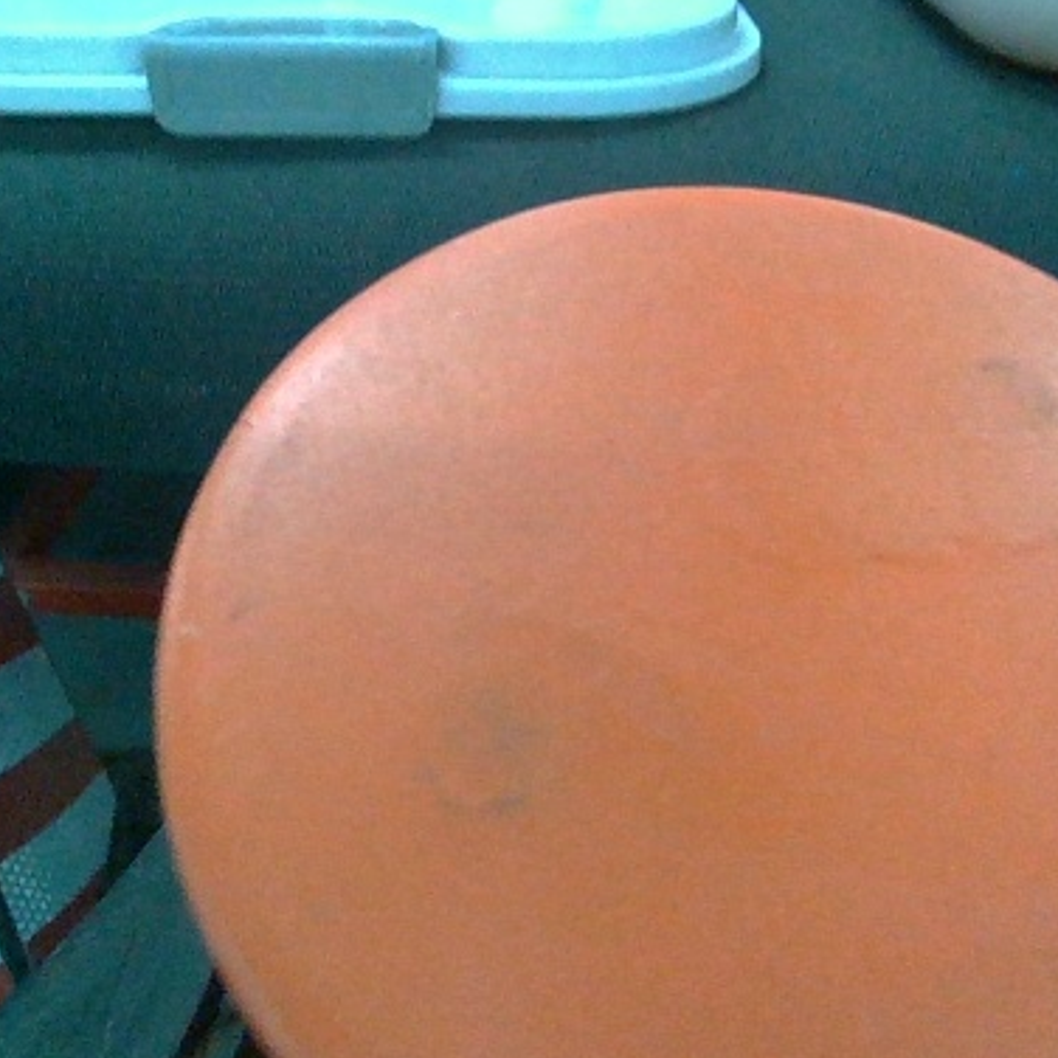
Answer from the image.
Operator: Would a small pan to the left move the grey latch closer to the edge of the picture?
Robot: no
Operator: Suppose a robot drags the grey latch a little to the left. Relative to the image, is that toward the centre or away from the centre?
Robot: away from the centre
